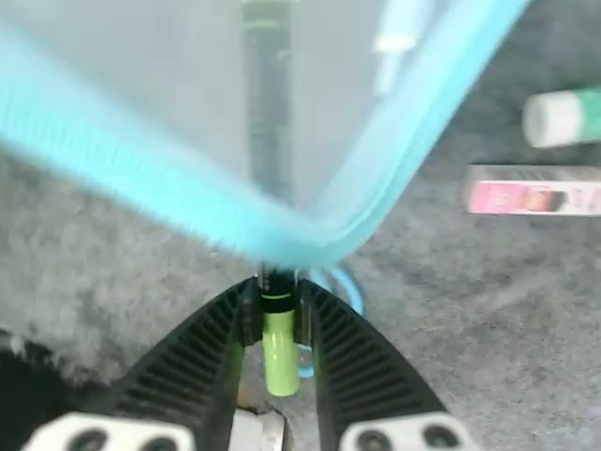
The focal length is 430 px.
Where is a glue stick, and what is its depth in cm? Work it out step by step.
Location: (563, 115)
Edge pixels: (559, 91), (565, 145)
Span in pixels = √((565 − 559)² + (145 − 91)²) = 54 px
Real span ≈ 2.0 cm
Depth = focal length × real span ÷ span in pixels = 430 × 2.0 ÷ 54 = 15.9 cm
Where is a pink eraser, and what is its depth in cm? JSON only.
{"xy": [531, 193], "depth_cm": 17.4}
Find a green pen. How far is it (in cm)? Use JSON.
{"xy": [277, 352], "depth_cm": 13.4}
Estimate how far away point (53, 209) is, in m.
0.206
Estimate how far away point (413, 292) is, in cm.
22.0
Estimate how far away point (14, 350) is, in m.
0.250
